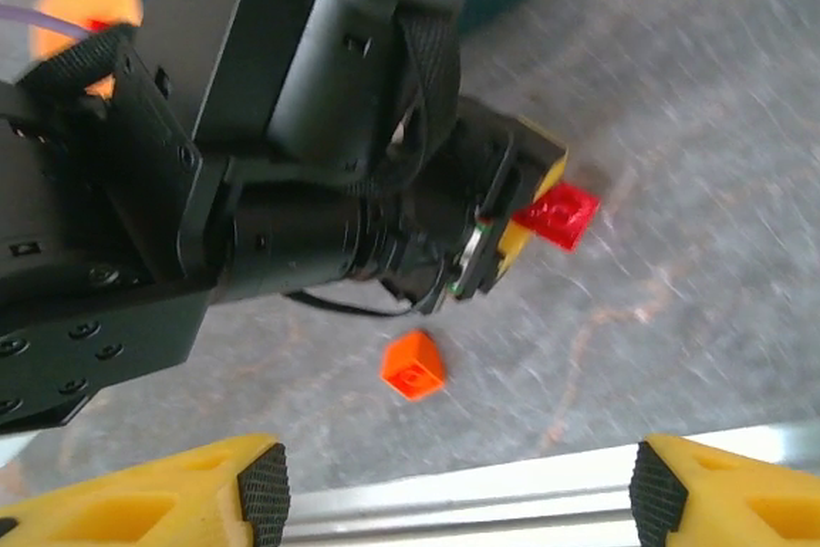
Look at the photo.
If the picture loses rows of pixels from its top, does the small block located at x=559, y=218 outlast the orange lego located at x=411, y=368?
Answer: No.
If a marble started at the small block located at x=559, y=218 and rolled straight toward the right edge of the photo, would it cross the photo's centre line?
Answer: No.
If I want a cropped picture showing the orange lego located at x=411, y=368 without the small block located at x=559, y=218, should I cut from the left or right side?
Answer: Right.
